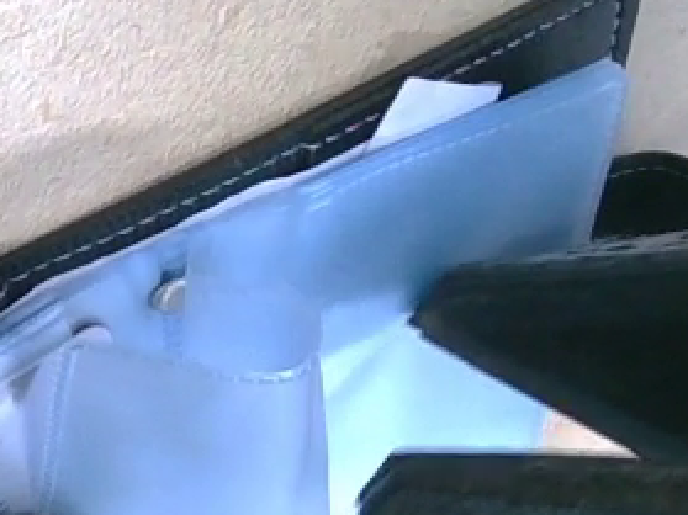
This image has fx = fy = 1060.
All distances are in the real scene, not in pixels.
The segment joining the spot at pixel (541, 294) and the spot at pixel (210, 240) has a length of 2 inches.
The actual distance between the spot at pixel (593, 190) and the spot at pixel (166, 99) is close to 3 inches.
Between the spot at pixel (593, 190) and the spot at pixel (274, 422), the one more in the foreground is the spot at pixel (274, 422).
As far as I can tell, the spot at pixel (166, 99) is 5 inches from the camera.
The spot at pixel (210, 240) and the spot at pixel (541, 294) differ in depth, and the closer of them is the spot at pixel (210, 240).
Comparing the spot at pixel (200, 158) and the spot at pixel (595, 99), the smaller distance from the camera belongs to the spot at pixel (200, 158).
